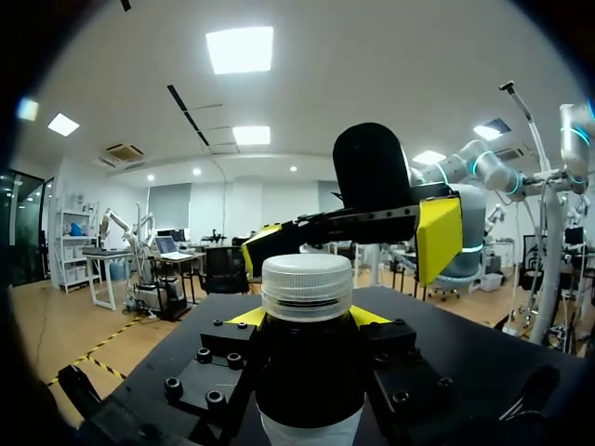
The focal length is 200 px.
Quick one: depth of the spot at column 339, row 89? It's roughly 1.64 m from the lens.
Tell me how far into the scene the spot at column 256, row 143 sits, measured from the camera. Depth: 2.72 m.
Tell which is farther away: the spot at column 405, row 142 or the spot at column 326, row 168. Farther: the spot at column 326, row 168
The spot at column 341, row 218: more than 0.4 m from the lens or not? no
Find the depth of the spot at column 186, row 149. Close to 2.57 m.
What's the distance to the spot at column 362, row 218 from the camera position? It's roughly 0.18 m from the lens.
